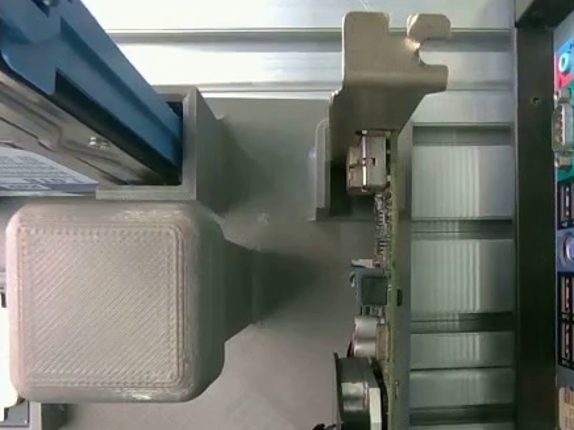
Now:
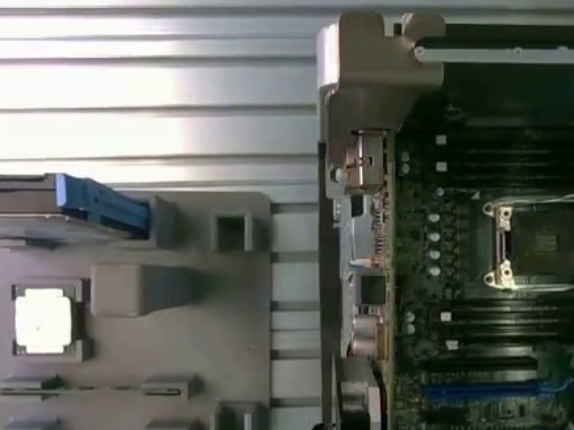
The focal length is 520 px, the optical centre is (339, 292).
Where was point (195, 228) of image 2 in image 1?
[266, 173]
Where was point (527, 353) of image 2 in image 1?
out of view
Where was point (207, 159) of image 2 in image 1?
[288, 40]
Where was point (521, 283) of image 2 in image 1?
out of view
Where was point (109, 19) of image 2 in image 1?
out of view
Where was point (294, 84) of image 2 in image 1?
out of view
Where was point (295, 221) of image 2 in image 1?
[458, 160]
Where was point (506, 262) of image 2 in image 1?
out of view
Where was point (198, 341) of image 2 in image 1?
[271, 393]
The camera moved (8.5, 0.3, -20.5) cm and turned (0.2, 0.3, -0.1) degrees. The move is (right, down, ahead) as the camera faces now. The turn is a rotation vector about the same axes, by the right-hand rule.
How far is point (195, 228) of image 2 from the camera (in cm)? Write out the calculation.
Same point in image 1: (266, 173)
Lens distortion: small
Without the rotation = (266, 173) rotated by (-0.2, -0.3, 0.1) degrees = (263, 175)
Shift in x = 263 − 195 = 68 px
Pixels from centre = 263 − 339 = -76 px
Depth = (focal length × move right − pixels from centre × move ahead) / shift = (520 × 8.5 − (-76) × (-20.5)) / 68 = (4420 − 1558) / 68 = 2862 / 68 = 42.1 cm
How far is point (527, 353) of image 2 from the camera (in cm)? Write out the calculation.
Same point in image 1: out of view, so can't triangulate
Depth by eye ≈ 41.3 cm
